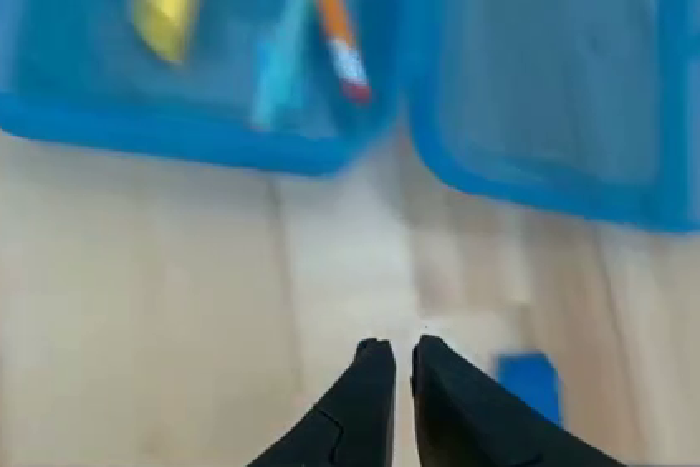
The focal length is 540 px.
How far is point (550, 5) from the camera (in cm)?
22.6
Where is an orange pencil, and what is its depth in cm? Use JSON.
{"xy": [348, 62], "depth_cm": 19.0}
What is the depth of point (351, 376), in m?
0.085
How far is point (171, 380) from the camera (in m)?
0.173
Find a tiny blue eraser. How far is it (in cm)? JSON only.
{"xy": [528, 376], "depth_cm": 19.2}
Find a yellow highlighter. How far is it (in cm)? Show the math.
Position in the image: (164, 14)
Opposite edges: (135, 3), (193, 18)
Size in pixels = √((193 - 135)² + (18 - 3)²) = 60 px
Real size ≈ 2.0 cm
Depth = focal length · real size / size in pixels = 540 · 2.0 / 60 = 18.0 cm
